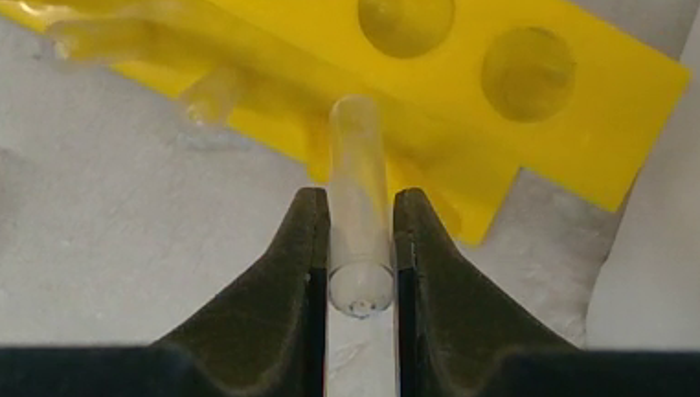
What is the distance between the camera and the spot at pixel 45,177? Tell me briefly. In this image, the depth of the spot at pixel 45,177 is roughly 26.9cm.
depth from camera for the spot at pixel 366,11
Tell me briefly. The spot at pixel 366,11 sits 17.8cm from the camera.
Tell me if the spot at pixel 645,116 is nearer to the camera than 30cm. yes
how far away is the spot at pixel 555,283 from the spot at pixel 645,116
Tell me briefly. The distance of the spot at pixel 645,116 from the spot at pixel 555,283 is about 11.8cm.
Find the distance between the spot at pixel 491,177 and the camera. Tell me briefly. In this image, the depth of the spot at pixel 491,177 is roughly 26.3cm.
